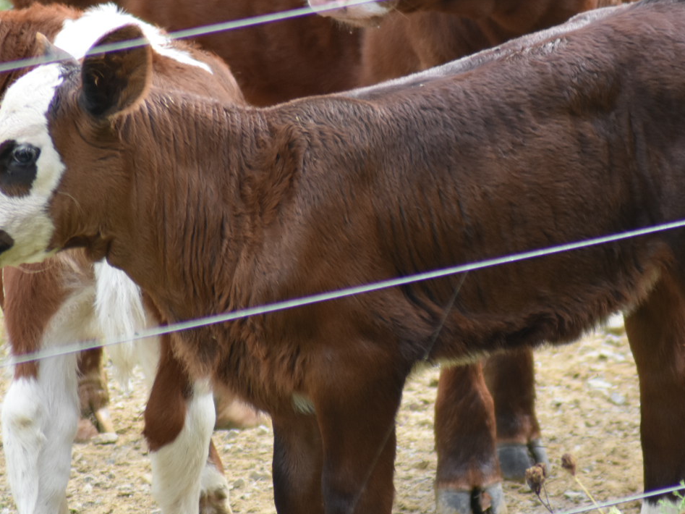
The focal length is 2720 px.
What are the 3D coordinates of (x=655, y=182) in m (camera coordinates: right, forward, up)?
(0.72, 6.25, 0.17)

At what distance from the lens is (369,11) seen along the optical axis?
23.5 ft

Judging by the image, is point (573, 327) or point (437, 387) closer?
point (573, 327)

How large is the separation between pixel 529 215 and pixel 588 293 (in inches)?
10.4

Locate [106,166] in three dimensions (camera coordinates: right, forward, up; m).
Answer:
(-0.50, 5.78, 0.19)

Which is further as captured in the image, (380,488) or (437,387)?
(437,387)

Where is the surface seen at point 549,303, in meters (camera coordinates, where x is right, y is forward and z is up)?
(0.47, 6.22, -0.11)

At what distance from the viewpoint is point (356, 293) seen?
5.77 metres

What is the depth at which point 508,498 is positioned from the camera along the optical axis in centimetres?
831

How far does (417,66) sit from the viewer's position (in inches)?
318

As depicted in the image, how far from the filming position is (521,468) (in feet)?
27.9

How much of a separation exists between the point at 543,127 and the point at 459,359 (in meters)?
0.56

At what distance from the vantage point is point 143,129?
5.87 metres

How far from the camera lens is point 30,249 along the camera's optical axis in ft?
18.8

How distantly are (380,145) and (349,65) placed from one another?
2959mm

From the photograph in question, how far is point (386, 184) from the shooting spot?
5986mm

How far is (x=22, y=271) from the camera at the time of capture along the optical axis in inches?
255

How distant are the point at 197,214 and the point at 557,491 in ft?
8.70

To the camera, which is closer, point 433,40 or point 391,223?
point 391,223

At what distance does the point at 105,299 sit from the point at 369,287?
841mm

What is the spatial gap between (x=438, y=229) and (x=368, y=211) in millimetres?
193
